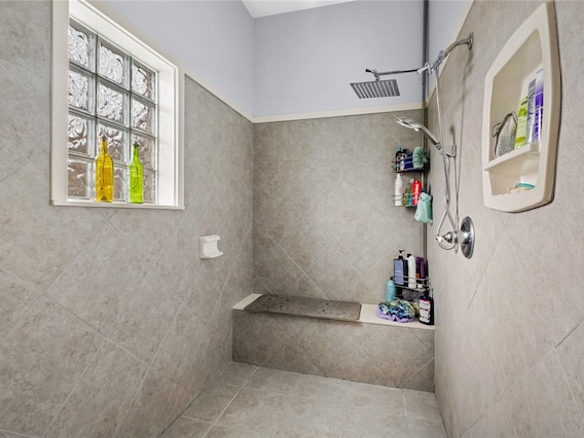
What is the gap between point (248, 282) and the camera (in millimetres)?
2448

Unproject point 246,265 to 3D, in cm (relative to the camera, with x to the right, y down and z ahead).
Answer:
(-39, 41, 241)

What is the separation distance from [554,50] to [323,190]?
1.81 meters

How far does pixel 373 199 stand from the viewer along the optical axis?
2221mm

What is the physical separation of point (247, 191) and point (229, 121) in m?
0.59

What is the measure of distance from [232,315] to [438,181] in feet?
5.76

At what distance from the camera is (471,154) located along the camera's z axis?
1.07m

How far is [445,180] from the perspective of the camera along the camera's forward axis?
1.32 metres

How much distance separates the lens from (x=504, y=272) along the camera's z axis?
31.2 inches

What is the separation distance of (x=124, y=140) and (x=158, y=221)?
1.45 ft

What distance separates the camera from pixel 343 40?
2.30 meters

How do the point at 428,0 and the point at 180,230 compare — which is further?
the point at 428,0

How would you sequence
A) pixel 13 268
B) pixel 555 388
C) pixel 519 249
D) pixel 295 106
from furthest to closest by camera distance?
pixel 295 106
pixel 13 268
pixel 519 249
pixel 555 388

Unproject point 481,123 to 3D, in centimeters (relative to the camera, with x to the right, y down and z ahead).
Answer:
(68, -34, 96)

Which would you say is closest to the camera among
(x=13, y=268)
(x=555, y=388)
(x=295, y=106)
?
(x=555, y=388)

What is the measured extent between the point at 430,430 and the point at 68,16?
8.17ft

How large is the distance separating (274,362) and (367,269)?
1.02 meters

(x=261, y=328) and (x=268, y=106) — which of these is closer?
(x=261, y=328)

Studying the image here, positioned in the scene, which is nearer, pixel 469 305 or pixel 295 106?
pixel 469 305

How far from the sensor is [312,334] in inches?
78.6

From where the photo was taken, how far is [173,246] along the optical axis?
1569mm

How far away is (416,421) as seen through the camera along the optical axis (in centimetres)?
153

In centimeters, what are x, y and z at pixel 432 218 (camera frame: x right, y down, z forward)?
(98, 0, 187)
